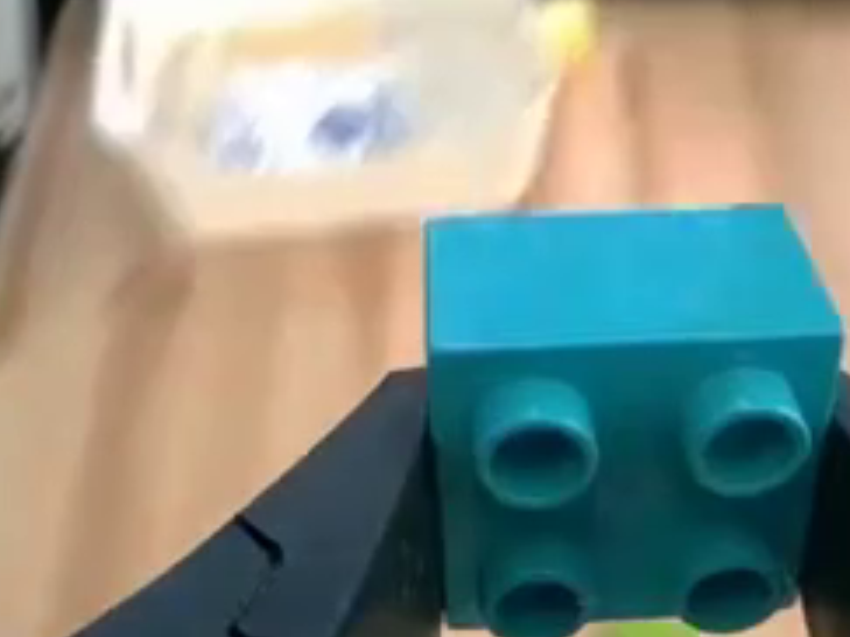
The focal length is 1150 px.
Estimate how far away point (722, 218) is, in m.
0.100
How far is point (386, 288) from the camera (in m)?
0.524
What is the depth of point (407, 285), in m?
0.525
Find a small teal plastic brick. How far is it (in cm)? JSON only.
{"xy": [631, 467], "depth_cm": 9.1}
